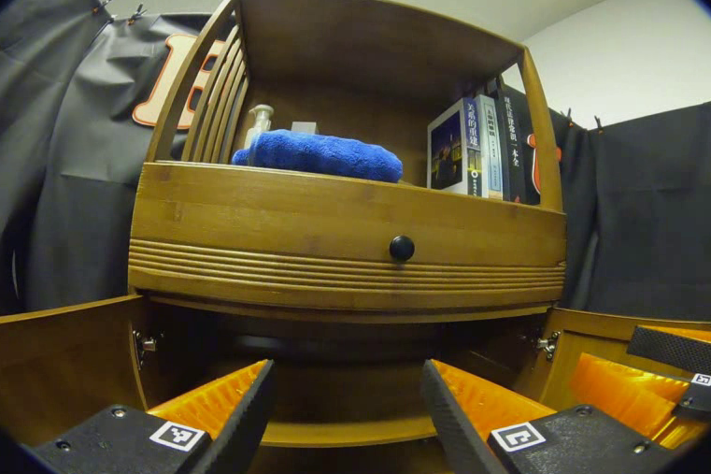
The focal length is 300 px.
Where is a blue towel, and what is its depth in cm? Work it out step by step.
Location: (329, 155)
Endpoints: (251, 146), (400, 163)
Apparent size = sqrt((400 - 251)**2 + (163 - 146)**2) = 150 px
Real size ~ 12.2 cm
Depth = focal length * real size / apparent size = 300 * 12.2 / 150 = 24.4 cm
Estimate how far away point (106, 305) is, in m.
0.159
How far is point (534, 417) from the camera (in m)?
0.070
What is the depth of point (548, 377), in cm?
24.7
